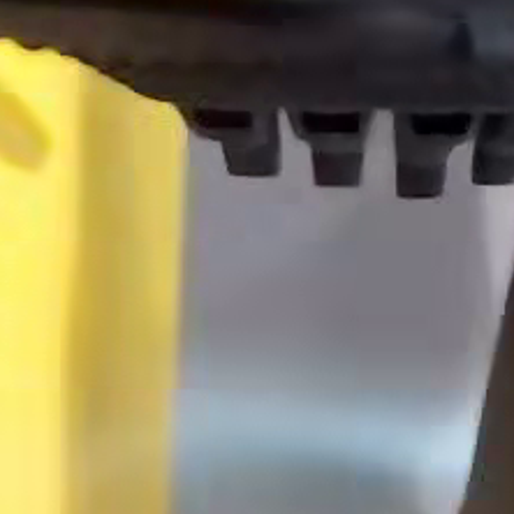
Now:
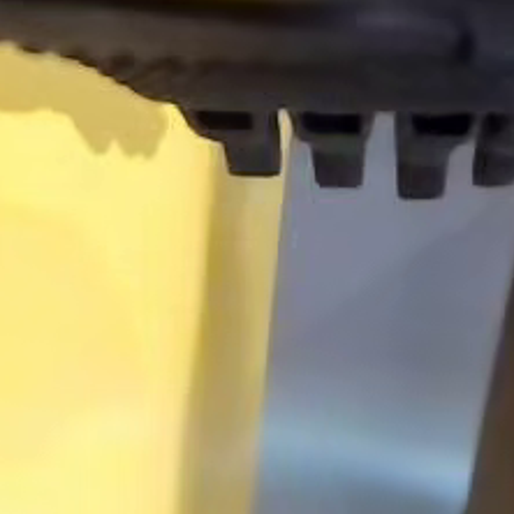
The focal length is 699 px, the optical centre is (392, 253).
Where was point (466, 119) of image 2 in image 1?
on the gripper
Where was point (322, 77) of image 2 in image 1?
on the gripper
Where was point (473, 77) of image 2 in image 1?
on the gripper
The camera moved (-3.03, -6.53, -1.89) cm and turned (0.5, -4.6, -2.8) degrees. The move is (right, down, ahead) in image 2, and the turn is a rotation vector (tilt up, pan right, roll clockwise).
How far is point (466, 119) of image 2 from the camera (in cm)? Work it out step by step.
In image 1: it moves with the camera, so can't triangulate
Estimated depth ≈ 9.2 cm
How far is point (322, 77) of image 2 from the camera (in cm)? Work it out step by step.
In image 1: it moves with the camera, so can't triangulate
Estimated depth ≈ 6.4 cm
